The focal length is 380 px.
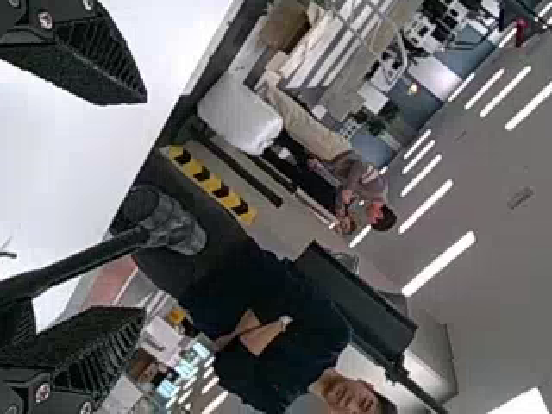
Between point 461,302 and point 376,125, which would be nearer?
point 461,302

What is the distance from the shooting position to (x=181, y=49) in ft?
1.629

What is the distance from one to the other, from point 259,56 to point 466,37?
9875 millimetres

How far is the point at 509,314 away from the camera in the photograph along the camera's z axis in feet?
9.029

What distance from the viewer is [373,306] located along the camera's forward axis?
1.919m

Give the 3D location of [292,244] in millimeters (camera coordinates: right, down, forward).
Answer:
(121, 269, 2718)

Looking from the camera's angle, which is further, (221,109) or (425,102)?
(425,102)

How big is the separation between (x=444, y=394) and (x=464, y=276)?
142.3cm

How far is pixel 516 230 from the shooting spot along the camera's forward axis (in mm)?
3505

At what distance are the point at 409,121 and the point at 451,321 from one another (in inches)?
348.26

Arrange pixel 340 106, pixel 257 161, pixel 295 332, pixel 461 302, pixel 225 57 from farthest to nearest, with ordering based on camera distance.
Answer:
1. pixel 340 106
2. pixel 461 302
3. pixel 257 161
4. pixel 225 57
5. pixel 295 332

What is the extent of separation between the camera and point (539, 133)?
4744 millimetres

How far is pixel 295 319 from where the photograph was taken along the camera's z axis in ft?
4.001

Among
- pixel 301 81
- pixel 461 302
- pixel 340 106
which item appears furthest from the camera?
pixel 340 106

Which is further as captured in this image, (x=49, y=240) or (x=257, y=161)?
(x=257, y=161)

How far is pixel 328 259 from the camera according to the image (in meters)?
1.946

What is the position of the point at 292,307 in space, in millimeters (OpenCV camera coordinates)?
(55, 332, 1230)

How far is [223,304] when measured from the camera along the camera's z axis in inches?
49.14

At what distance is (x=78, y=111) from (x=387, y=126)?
11660mm

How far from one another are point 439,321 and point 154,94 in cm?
360.7

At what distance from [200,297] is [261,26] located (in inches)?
79.62

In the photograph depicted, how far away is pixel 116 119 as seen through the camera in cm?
49.0

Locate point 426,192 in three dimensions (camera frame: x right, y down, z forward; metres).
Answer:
(2.963, -0.288, 7.268)
